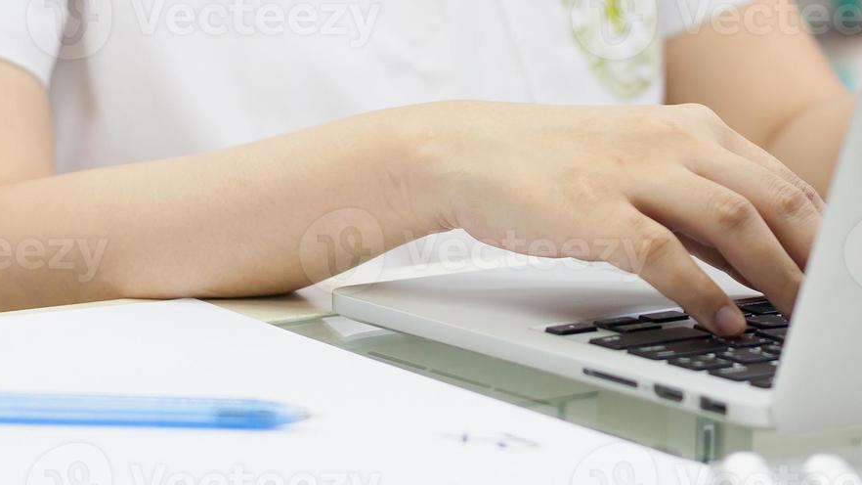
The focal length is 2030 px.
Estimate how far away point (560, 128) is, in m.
0.82
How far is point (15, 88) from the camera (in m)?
1.04
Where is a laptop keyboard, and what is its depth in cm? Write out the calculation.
Pixel: (695, 342)
Edges: (545, 328), (779, 348)
Apparent size = √((779 - 545)² + (348 - 328)²) = 235 px
Actual size ≈ 8.3 cm
Depth = focal length · actual size / apparent size = 2030 · 8.3 / 235 = 71.7 cm
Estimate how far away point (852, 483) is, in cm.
62.5
